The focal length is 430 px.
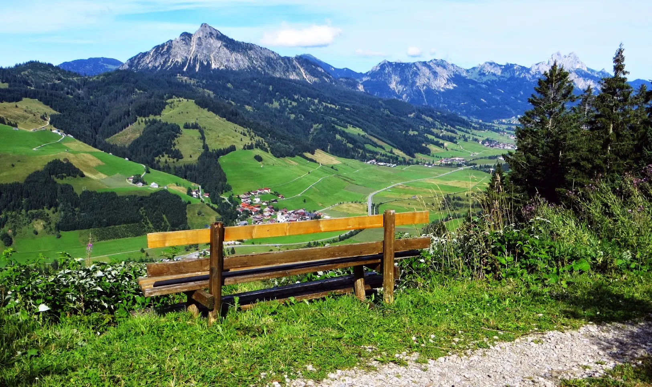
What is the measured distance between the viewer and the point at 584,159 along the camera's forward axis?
34875mm

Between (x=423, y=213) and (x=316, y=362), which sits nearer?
(x=316, y=362)

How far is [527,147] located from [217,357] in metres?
44.3

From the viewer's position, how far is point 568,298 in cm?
736

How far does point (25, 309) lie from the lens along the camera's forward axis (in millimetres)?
6410

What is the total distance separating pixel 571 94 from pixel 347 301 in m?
50.8

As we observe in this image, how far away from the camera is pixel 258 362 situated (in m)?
5.27

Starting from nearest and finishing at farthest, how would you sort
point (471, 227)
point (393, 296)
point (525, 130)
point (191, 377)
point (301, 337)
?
point (191, 377) < point (301, 337) < point (393, 296) < point (471, 227) < point (525, 130)

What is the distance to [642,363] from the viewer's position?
509cm

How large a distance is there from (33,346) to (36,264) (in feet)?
6.27

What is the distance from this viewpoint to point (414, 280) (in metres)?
8.61

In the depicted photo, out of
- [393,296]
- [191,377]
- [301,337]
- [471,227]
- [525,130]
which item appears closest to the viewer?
[191,377]

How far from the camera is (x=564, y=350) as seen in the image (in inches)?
221

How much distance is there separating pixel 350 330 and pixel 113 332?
3364 mm

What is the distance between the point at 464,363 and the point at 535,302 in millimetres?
2613

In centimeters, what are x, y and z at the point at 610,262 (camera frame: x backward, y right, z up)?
(-862, 573, -139)

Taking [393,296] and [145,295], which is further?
[393,296]

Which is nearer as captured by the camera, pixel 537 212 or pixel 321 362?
pixel 321 362

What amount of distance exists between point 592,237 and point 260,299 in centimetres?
726

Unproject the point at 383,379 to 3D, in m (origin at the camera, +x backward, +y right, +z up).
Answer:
(-4.99, 0.67, -2.17)

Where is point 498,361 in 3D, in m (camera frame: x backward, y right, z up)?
(-5.41, 2.18, -2.12)

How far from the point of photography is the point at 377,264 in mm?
7652

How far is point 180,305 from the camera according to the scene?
719 centimetres
